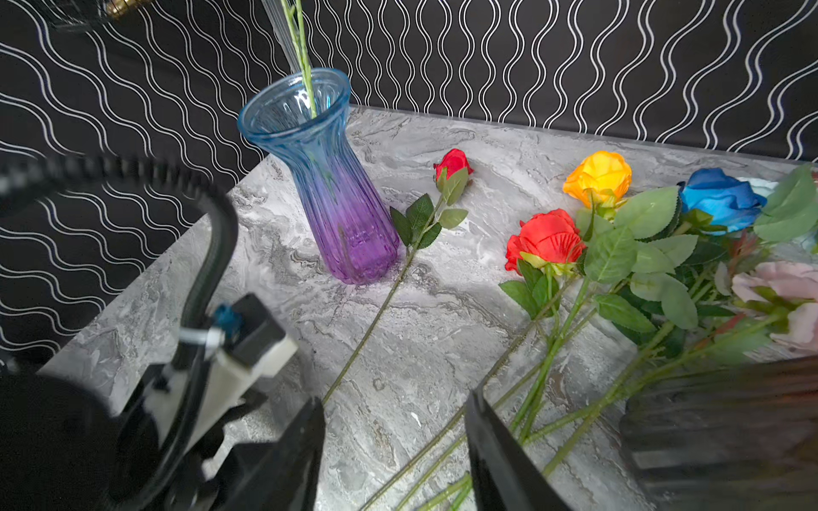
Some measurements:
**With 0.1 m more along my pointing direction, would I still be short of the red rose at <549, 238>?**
Yes.

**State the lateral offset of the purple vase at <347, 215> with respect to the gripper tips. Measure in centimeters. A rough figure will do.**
About 5 cm to the left.

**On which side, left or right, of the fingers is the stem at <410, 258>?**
Right for the stem at <410, 258>.

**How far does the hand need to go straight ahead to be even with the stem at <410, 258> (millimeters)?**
Something like 280 mm.

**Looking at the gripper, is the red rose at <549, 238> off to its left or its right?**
I'd say right.

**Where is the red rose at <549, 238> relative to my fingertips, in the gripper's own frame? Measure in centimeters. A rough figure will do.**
You'd move 17 cm to the right, 4 cm down and 22 cm forward.

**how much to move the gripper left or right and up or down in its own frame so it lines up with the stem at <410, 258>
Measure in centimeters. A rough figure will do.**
The in-plane displacement from the gripper axis to the stem at <410, 258> amounts to 3 cm to the right and 10 cm down.

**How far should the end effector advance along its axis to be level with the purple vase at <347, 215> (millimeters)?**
221 mm ahead.

